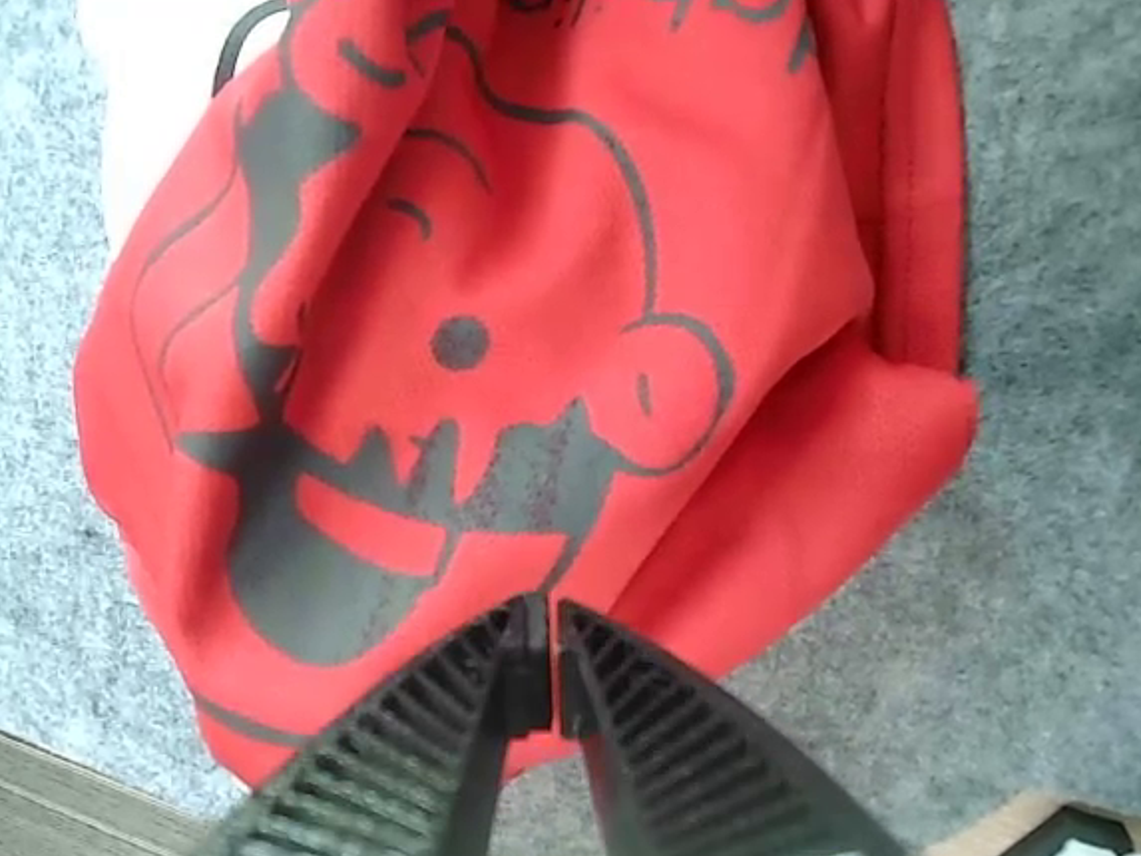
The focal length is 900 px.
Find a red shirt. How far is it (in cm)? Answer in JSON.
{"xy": [504, 325], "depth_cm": 15.0}
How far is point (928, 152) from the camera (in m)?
0.19
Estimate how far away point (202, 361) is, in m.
0.14
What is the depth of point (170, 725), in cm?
27.8
